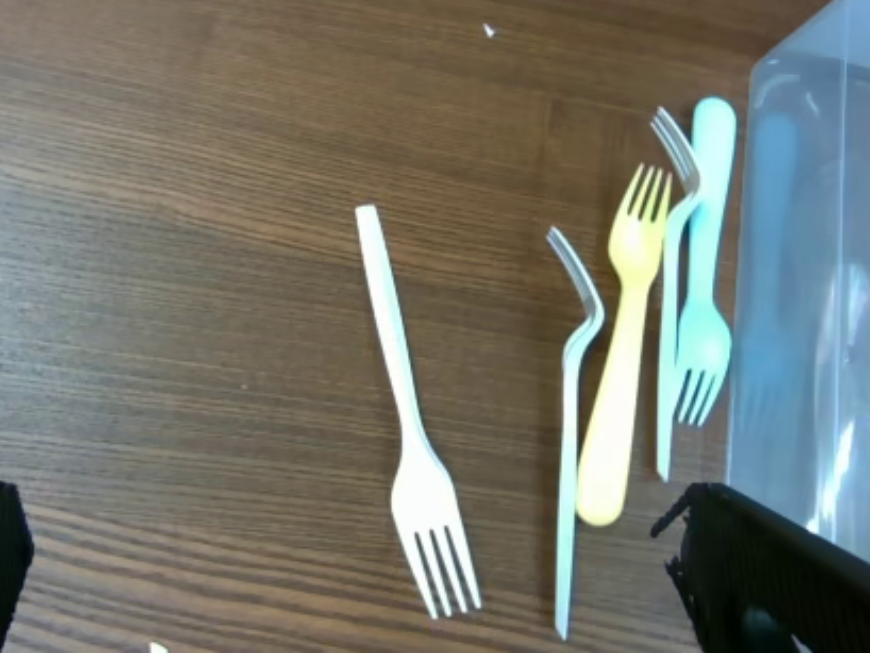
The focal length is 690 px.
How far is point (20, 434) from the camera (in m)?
0.27
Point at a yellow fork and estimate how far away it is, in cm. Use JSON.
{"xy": [639, 226], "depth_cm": 31.6}
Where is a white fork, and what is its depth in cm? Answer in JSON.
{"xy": [426, 511], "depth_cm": 27.8}
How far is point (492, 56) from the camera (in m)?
0.33
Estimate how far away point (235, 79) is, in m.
0.31
